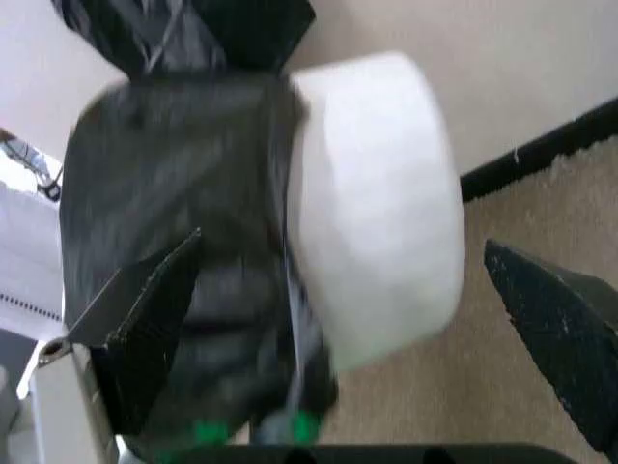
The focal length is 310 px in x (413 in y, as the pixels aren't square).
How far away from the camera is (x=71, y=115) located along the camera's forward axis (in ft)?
1.975

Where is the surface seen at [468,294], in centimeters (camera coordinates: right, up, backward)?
(28.3, -7.8, -53.6)

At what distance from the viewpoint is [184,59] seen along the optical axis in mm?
426

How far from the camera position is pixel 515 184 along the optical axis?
21.10 inches

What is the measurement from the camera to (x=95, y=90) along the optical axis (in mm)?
547

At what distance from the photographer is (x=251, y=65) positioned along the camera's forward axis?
385 millimetres

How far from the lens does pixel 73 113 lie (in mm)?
598

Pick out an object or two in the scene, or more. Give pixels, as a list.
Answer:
- bin (377, 203)
- bag (183, 193)

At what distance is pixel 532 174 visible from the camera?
0.518m

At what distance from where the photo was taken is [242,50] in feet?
1.241
